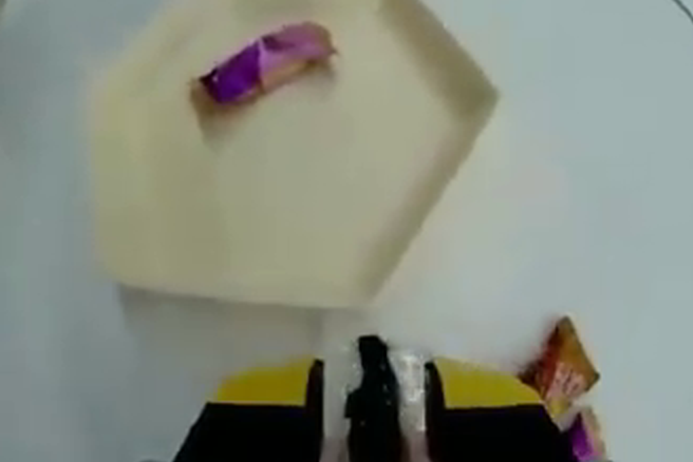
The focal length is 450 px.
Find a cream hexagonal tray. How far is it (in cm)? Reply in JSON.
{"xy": [436, 148], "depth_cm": 22.4}
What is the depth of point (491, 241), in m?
0.21
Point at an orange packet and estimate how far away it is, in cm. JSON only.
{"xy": [563, 370], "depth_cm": 16.9}
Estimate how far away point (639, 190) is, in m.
0.22
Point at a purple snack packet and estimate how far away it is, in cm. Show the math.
Location: (269, 62)
Edge pixels: (205, 93), (326, 32)
Span in the image = √((326 - 205)² + (93 - 32)²) = 136 px
Actual span ≈ 7.7 cm
Depth = focal length · actual span / span in the image = 450 · 7.7 / 136 = 25.5 cm
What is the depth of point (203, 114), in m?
0.24
